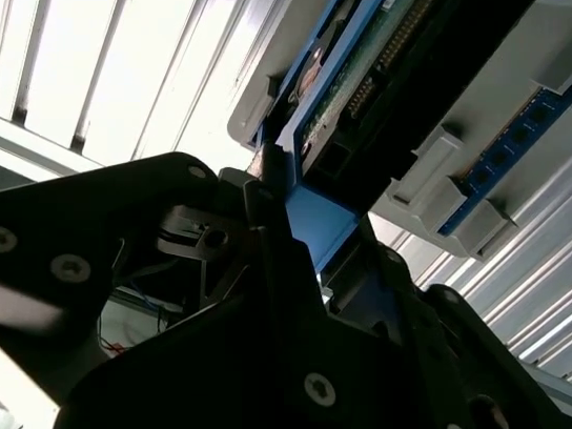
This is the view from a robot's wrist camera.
How much extra distance from the camera does the surface at 123,304 have compared with the surface at 125,80 (millimetres)?
Around 1018 millimetres deeper.
Work out how far the surface at 136,319 is from the camera's viewpoint. Give it in millimetres.
It's about 1305 millimetres away.
What's the extra depth of the surface at 464,170 beyond the surface at 358,371 (millimetres)?
By about 205 millimetres.
